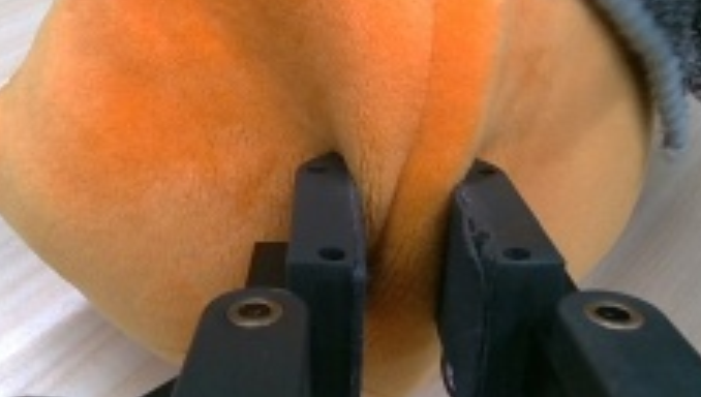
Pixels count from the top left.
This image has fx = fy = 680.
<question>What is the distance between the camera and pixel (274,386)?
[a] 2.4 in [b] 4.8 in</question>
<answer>a</answer>
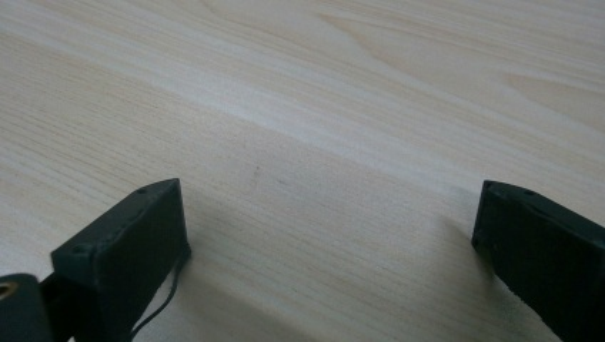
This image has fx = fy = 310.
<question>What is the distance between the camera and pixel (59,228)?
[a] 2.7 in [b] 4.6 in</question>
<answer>b</answer>
